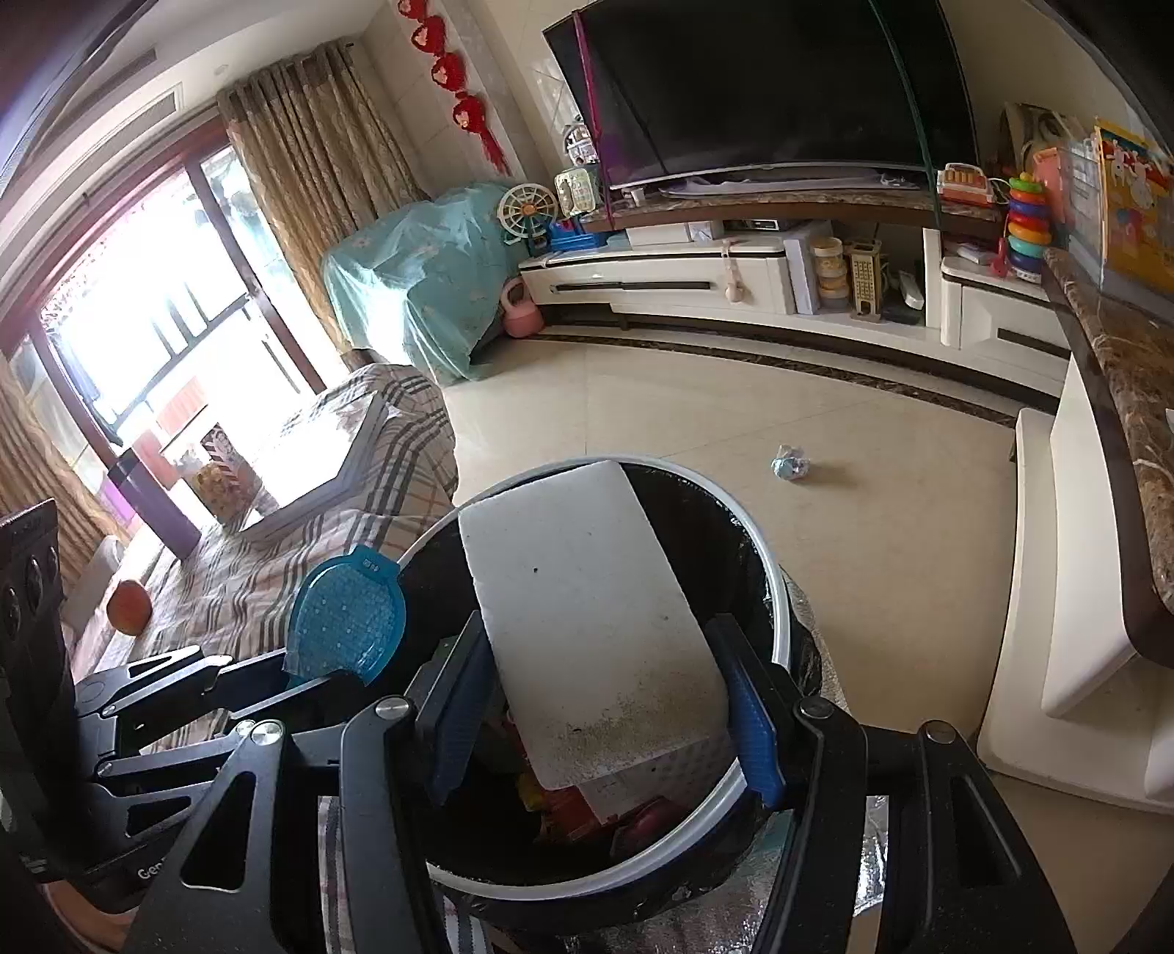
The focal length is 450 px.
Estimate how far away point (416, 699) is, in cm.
7.9
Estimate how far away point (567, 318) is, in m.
1.751
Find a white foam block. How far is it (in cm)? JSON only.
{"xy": [609, 674], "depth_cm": 9.4}
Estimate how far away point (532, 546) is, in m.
0.112
